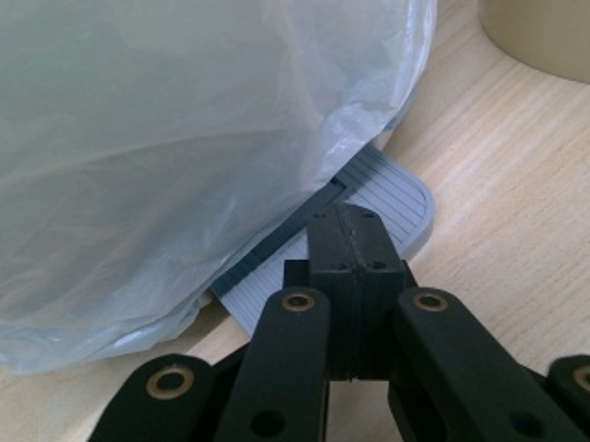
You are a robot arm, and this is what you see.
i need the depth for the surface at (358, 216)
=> 3.6 in.
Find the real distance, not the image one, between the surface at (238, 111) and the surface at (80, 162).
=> 1.1 in.
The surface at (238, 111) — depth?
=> 3.0 in.
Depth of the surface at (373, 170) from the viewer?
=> 4.9 in.
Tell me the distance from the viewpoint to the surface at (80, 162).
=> 2.6 in.
